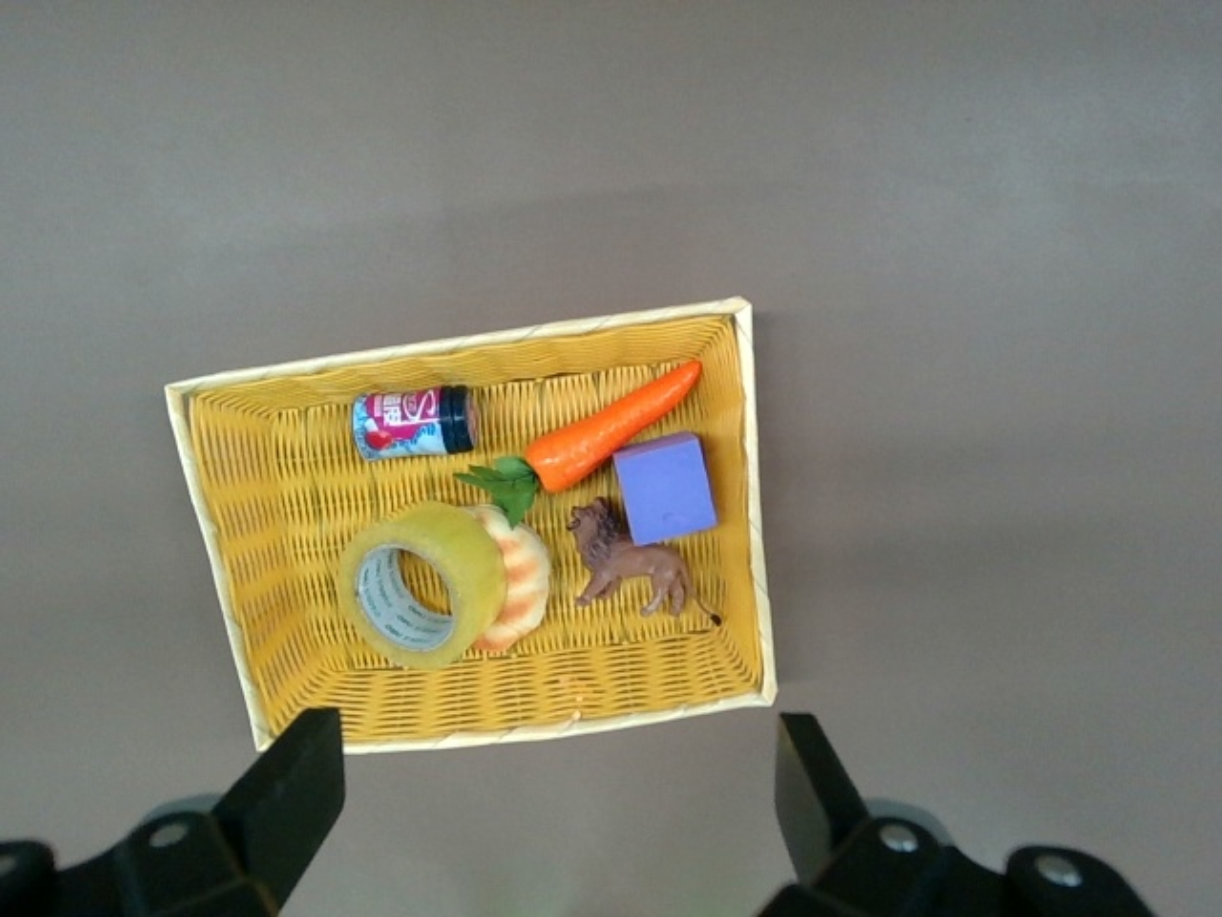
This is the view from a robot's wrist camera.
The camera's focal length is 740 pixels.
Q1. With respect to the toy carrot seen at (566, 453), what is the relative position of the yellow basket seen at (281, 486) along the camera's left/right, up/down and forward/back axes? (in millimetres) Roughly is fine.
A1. 220mm left, 24mm down, 40mm forward

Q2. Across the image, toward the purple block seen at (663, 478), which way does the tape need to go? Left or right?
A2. right

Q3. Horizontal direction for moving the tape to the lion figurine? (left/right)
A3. right

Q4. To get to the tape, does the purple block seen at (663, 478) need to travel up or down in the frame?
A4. down

